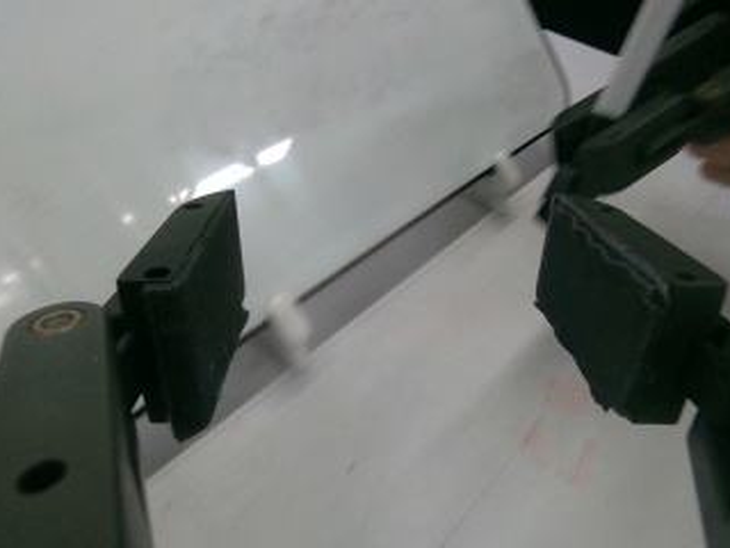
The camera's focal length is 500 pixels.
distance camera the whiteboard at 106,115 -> 0.185 m.
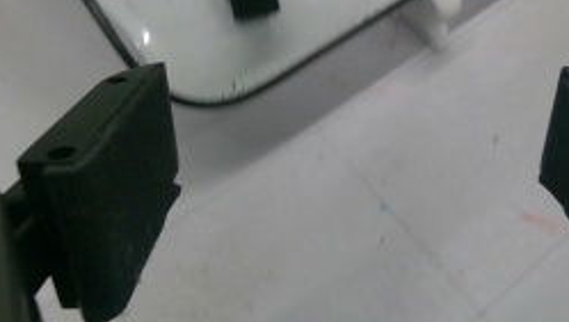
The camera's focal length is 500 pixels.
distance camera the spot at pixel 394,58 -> 0.217 m.
